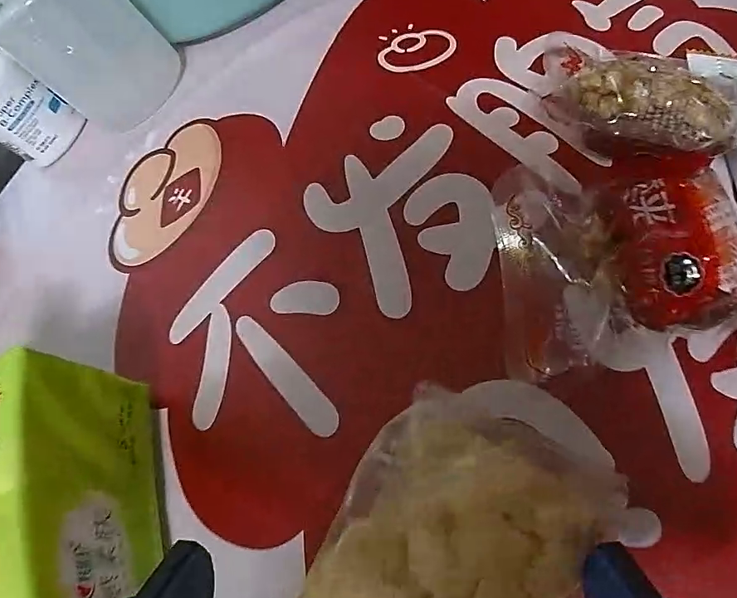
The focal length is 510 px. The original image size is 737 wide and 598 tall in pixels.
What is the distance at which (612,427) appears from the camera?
125mm

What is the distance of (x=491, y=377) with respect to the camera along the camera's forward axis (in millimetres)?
141

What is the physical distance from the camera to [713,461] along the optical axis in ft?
0.367

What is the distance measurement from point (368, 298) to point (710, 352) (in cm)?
10.6

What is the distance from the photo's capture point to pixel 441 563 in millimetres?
99

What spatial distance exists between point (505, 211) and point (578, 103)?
4.4 cm

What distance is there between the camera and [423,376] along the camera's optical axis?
0.484 feet

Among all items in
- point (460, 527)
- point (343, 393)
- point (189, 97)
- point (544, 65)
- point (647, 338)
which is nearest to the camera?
point (460, 527)

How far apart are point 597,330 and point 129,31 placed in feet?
0.848

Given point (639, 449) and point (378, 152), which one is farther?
point (378, 152)

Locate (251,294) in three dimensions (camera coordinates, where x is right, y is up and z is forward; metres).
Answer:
(-0.042, 0.002, 0.179)

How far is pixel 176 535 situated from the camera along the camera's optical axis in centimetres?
15.4

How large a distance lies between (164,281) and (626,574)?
0.187m

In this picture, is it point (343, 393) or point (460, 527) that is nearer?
point (460, 527)

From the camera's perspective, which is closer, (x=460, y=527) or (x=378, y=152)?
(x=460, y=527)

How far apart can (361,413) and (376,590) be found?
0.190 feet

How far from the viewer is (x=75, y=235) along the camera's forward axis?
234 mm

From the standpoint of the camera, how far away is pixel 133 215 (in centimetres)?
22.1

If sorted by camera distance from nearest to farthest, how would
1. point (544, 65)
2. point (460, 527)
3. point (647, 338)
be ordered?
point (460, 527) < point (647, 338) < point (544, 65)

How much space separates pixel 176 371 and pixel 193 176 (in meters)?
0.089

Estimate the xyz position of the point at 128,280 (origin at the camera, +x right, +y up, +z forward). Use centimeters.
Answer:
(-10.3, 1.2, 20.5)

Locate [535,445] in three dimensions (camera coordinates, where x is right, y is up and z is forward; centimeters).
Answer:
(4.2, -3.6, 11.8)

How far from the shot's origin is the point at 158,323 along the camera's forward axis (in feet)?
0.622
